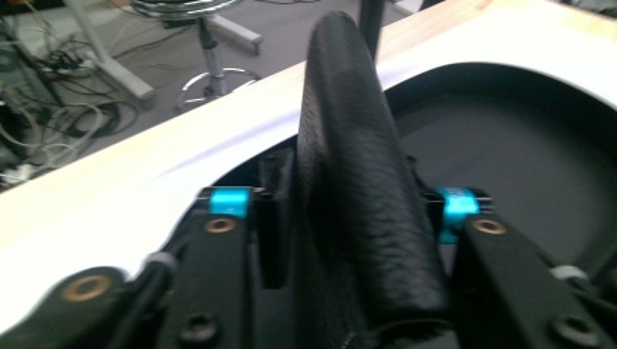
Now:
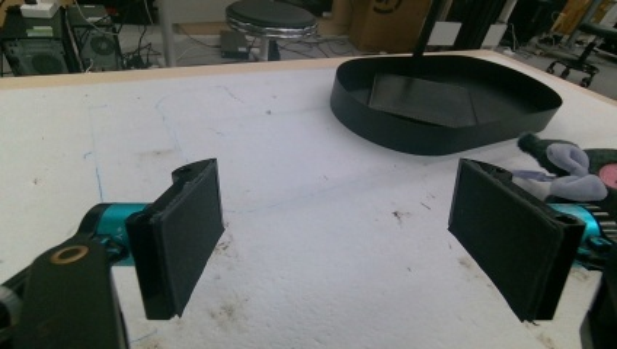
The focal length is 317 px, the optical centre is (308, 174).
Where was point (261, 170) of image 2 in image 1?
out of view
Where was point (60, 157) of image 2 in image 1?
out of view
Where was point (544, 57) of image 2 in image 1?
out of view
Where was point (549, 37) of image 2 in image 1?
out of view
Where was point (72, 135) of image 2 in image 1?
out of view
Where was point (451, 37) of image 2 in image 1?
out of view
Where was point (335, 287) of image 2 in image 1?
out of view
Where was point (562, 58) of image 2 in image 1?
out of view
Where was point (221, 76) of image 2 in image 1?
out of view
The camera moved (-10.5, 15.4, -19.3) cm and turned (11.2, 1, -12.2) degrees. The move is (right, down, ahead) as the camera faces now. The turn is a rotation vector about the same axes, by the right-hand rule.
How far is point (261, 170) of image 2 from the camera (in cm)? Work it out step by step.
Same point in image 1: out of view, so can't triangulate
Depth by eye ≈ 23.4 cm
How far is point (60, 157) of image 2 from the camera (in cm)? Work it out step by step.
Same point in image 1: out of view, so can't triangulate
Depth by eye ≈ 21.4 cm
